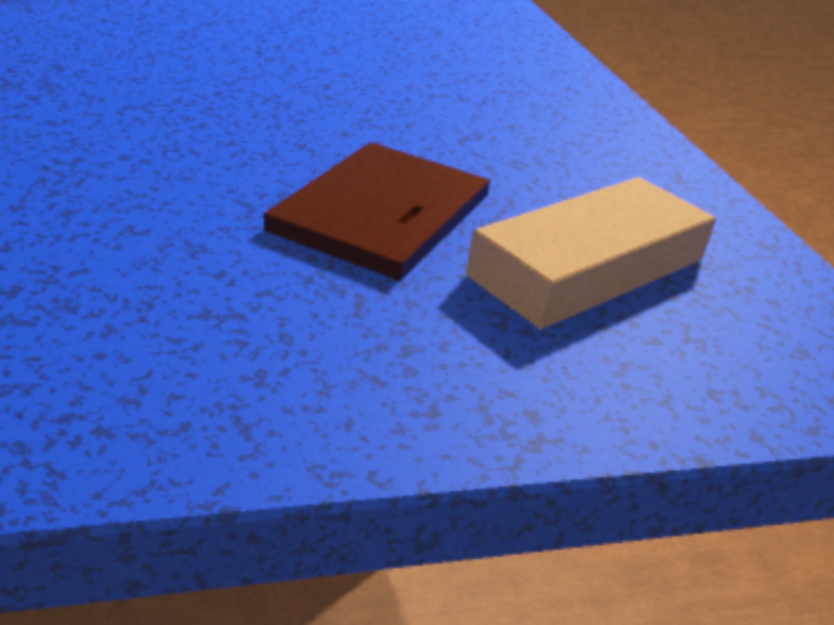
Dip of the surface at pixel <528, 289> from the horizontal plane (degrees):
90°
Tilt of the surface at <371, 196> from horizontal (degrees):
0°
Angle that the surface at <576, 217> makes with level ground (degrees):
0°
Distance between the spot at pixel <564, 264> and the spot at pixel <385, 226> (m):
0.07 m
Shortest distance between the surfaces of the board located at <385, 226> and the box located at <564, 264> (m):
0.02 m
